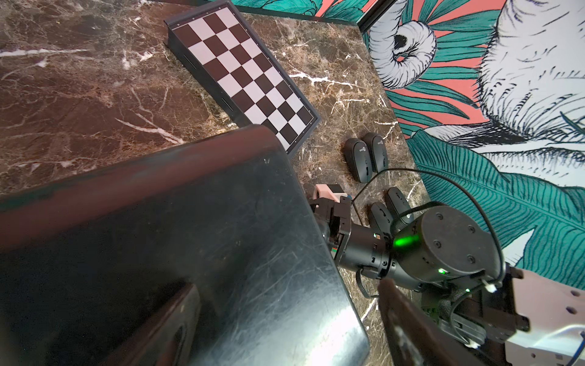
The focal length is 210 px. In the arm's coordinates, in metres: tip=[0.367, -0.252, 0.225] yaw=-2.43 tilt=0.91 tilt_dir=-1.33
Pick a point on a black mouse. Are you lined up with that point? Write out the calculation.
Black mouse: at (356, 153)
Going straight down, the gripper lands at: (265, 285)
Error right in the image ≈ 0.268 m
Error up in the image ≈ 0.196 m
Image right, in the arm's axes = (cos(yaw), sin(yaw)) = (cos(-2.43), sin(-2.43)) = (-0.757, -0.653)
Image up, in the arm's axes = (-sin(yaw), cos(yaw)) = (0.653, -0.757)
Move = error right × image right + error up × image up = 0.268 × (-0.757, -0.653) + 0.196 × (0.653, -0.757) = (-0.075, -0.323) m
Target = tip + move = (0.367, -0.252) + (-0.075, -0.323) = (0.292, -0.575) m
Length of the move = √((-0.075)² + (-0.323)²) = 0.332 m
Lined up (within 0.02 m)? 0.332 ≥ 0.02, so no
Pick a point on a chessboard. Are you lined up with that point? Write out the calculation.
Chessboard: at (216, 34)
Going straight down, the gripper lands at: (265, 285)
Error right in the image ≈ -0.029 m
Error up in the image ≈ 0.309 m
Image right, in the arm's axes = (cos(yaw), sin(yaw)) = (cos(-2.43), sin(-2.43)) = (-0.757, -0.653)
Image up, in the arm's axes = (-sin(yaw), cos(yaw)) = (0.653, -0.757)
Move = error right × image right + error up × image up = -0.029 × (-0.757, -0.653) + 0.309 × (0.653, -0.757) = (0.224, -0.215) m
Target = tip + move = (0.367, -0.252) + (0.224, -0.215) = (0.591, -0.467) m
Length of the move = √(0.224² + (-0.215)²) = 0.310 m
Lined up (within 0.02 m)? 0.310 ≥ 0.02, so no
